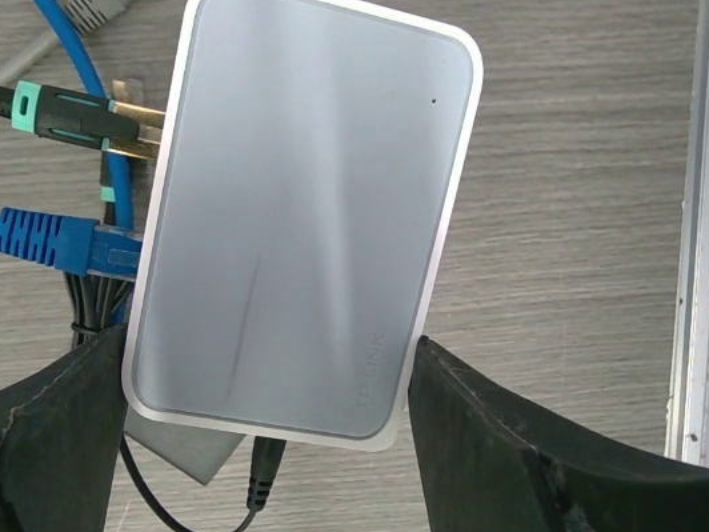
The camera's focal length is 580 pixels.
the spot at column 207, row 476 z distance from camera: 0.233 metres.
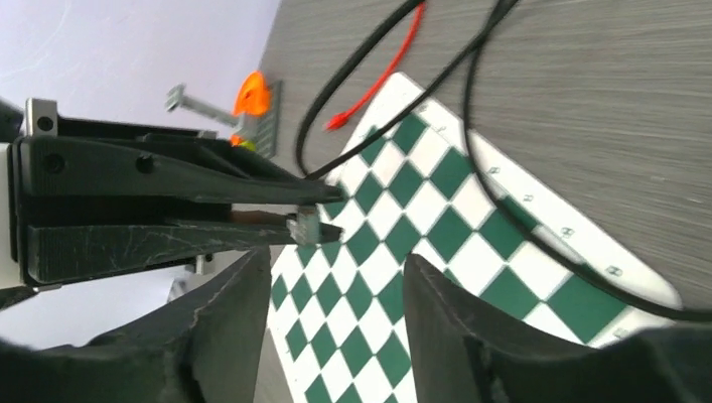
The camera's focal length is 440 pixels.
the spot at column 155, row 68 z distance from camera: 0.746 metres.
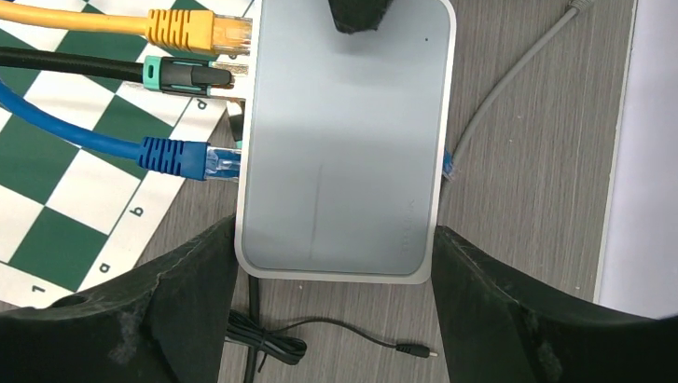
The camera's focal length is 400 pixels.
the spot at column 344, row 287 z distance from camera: 0.285 metres.
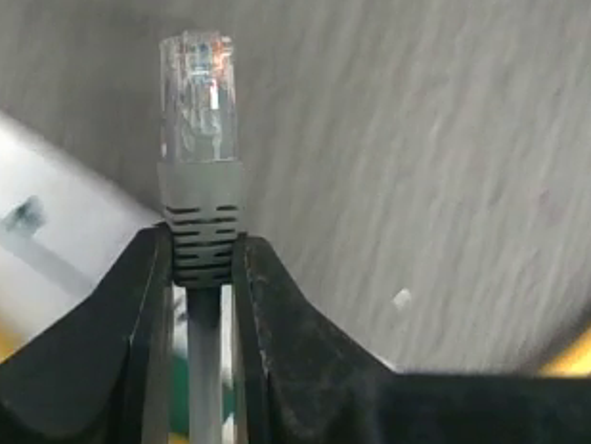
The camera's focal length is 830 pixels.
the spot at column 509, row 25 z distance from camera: 0.160 metres.
